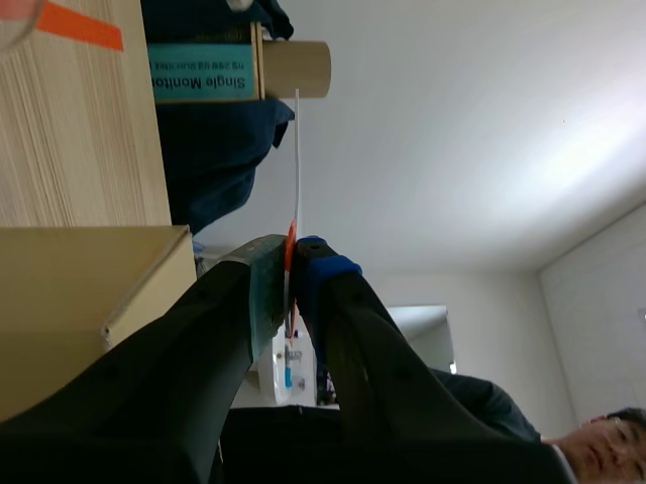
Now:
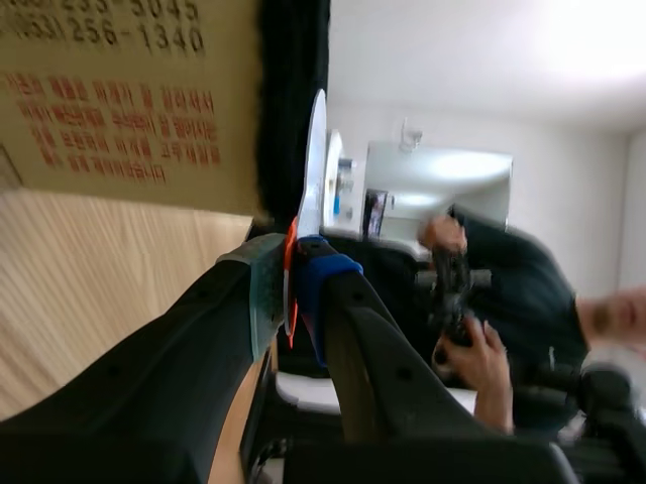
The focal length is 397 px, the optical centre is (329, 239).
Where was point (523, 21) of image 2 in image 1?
[422, 203]
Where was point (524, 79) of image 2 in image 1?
[436, 241]
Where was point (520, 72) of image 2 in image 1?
[431, 236]
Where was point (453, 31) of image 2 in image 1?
[368, 215]
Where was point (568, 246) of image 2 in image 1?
[519, 381]
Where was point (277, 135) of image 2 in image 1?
out of view
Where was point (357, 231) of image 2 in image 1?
[313, 400]
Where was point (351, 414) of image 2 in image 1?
on the gripper
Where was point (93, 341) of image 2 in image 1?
out of view
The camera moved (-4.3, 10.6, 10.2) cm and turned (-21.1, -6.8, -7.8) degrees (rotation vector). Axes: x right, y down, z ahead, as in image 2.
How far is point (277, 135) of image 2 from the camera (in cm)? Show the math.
In image 1: out of view, so can't triangulate
Depth ≈ 11.7 cm
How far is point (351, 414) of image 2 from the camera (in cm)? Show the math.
In image 1: it moves with the camera, so can't triangulate
Depth ≈ 7.5 cm
